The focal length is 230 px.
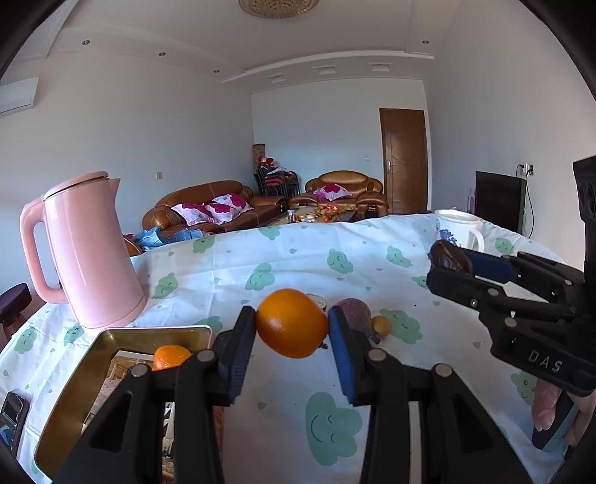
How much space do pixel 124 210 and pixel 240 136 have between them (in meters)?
2.76

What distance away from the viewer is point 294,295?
116 millimetres

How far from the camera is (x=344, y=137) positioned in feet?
12.51

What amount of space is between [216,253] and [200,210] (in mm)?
2182

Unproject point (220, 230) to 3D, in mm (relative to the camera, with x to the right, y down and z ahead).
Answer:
(-727, -250, 2250)

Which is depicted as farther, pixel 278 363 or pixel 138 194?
pixel 138 194

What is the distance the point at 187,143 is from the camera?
109.18 inches

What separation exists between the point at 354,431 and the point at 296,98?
489.9cm

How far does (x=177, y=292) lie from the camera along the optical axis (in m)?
0.35

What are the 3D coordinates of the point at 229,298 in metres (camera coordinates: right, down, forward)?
(-0.095, 0.066, 0.333)

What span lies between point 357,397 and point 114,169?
9.189ft

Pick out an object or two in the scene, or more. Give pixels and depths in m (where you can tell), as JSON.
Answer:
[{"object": "gold tin", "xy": [75, 390]}, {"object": "smaller orange", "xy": [170, 356], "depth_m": 0.177}, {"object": "pink kettle", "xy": [86, 253]}]

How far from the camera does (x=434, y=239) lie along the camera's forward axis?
43.6 cm

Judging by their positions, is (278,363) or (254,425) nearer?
(254,425)

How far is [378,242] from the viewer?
43.3cm

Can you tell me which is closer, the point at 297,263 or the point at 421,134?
the point at 297,263

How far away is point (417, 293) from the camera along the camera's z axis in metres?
0.29

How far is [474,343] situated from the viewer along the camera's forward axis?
0.18m
